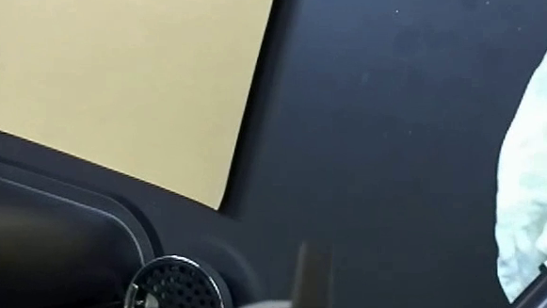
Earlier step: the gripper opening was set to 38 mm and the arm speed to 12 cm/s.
Camera-to-point (544, 5) range? Report lengths in millimeters.
460 mm

What's the range from the camera to point (308, 8)? Report lengths in millimeters.
535 mm

How much distance separates the camera from point (405, 235)? Report lengths in millimeters.
492 mm

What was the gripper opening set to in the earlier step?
38 mm

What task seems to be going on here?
Not clear from this view

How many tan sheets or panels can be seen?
There is one tan sheet or panel.

What's the range from the camera to the spot at (178, 298)? Report lengths in millimeters.
534 mm

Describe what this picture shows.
A dark surface with a flat tan piece at the upper left, a round black perforated object with a shiny rim and a glossy black shape at the lower left, and a pale, cloth-like item at the right edge.

